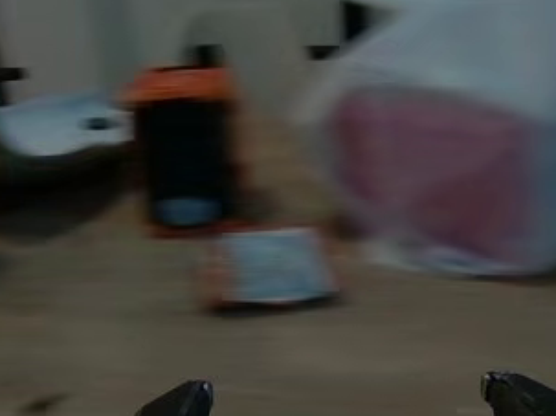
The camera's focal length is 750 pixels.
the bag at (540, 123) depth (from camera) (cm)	33.5
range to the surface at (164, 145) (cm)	42.0
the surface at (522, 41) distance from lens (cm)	36.3
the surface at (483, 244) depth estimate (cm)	35.8
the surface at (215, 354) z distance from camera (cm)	31.6
